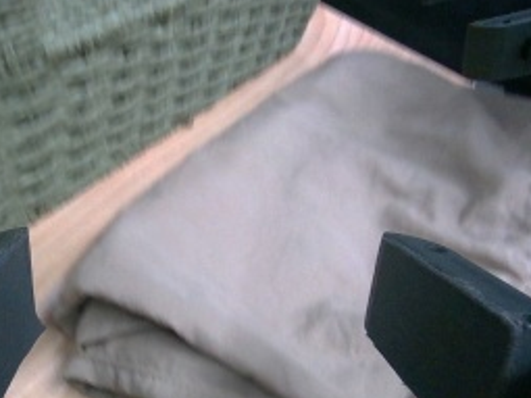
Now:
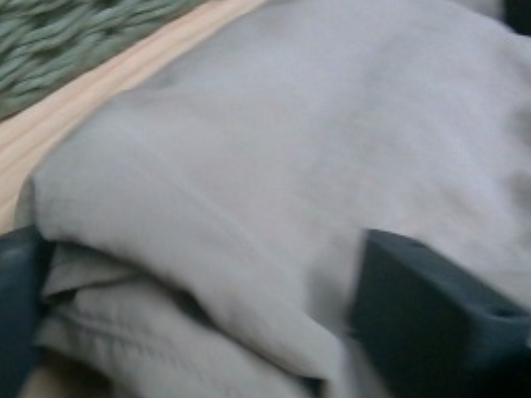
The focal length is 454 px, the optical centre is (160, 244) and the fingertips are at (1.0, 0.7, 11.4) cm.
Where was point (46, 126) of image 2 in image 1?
[74, 220]
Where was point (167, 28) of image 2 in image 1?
[154, 151]
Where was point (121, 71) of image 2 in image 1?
[124, 181]
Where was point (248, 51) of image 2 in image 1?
[208, 173]
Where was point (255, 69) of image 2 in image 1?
[216, 186]
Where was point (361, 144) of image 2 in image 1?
[281, 241]
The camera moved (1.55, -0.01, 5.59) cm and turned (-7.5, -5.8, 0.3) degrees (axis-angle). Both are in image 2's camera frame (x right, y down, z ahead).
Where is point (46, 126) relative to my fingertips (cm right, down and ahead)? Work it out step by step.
In image 1: (74, 220)
Lens distortion: small
With the camera's turn undone = (74, 220) rotated by (7.5, 5.8, -0.3) degrees = (120, 161)
Parallax in x = 120 - 46 = 74 px
Pixels from centre = 120 - 160 = -40 px
Depth = (focal length * move right - pixels from centre * move ahead) / parallax = (454 * 1.55 - (-40) * 5.59) / 74 = (703.7 - (-223.6)) / 74 = 927.3 / 74 = 12.5 cm
Right of the camera = (x - centre x) * depth / focal length = (46 - 160) * 12.5 / 454 = -3.1 cm
Down from the camera = (y - centre y) * depth / focal length = (126 - 244) * 12.5 / 454 = -3.2 cm
From the fingertips = (right, down, depth) - fingertips = (-3.1, -3.2, 12.5) - (1.0, 0.7, 11.4) = (-4.1, -3.9, 1.1) cm
Is that point where the fingertips would close? no
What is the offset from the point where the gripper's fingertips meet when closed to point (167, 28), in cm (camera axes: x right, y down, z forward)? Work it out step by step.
In image 1: (154, 151)
Lens distortion: small
With the camera's turn undone = (154, 151) rotated by (7.5, 5.8, -0.3) degrees = (200, 86)
Parallax in y = 86 - 28 = 58 px
Pixels from centre = 86 - 244 = -158 px
Depth = (focal length * move down - pixels from centre * move ahead) / parallax = (454 * (-0.01) - (-158) * 5.59) / 58 = (-4.54 - (-883.22)) / 58 = 878.68 / 58 = 15.1 cm
Right of the camera = (x - centre x) * depth / focal length = (167 - 160) * 15.1 / 454 = 0.2 cm
Down from the camera = (y - centre y) * depth / focal length = (28 - 244) * 15.1 / 454 = -7.2 cm
From the fingertips = (right, down, depth) - fingertips = (0.2, -7.2, 15.1) - (1.0, 0.7, 11.4) = (-0.8, -7.9, 3.7) cm
Is that point where the fingertips would close? no
